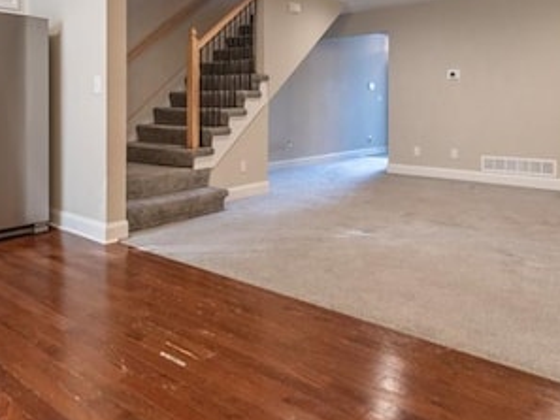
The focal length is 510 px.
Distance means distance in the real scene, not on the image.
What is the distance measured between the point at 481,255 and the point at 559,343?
1398 millimetres

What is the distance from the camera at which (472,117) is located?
7369 mm

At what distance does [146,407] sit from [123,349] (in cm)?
47

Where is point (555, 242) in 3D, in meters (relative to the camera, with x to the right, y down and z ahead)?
(2.11, 0.21, 4.35)

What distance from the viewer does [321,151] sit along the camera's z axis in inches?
365

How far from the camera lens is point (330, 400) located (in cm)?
201

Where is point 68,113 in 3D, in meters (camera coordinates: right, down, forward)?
(-1.79, -0.81, 4.07)

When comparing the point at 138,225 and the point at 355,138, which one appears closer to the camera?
the point at 138,225

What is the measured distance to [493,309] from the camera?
2938 millimetres

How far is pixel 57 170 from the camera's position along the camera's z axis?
4.25m

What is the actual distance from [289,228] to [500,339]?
7.18 feet

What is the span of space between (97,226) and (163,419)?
247cm

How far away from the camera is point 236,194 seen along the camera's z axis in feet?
19.2

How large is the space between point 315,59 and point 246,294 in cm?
671

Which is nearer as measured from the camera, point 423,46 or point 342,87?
point 423,46

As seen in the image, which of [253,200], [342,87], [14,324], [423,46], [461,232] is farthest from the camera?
[342,87]

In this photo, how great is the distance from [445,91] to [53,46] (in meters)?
5.52

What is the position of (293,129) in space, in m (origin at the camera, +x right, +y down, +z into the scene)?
(0.19, -1.40, 8.64)

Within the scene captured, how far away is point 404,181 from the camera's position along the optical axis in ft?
23.9

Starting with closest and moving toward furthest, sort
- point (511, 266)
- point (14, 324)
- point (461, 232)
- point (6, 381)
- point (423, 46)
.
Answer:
point (6, 381)
point (14, 324)
point (511, 266)
point (461, 232)
point (423, 46)

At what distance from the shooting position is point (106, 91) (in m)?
3.74

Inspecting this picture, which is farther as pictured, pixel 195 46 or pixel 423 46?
pixel 423 46

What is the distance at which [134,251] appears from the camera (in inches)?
147
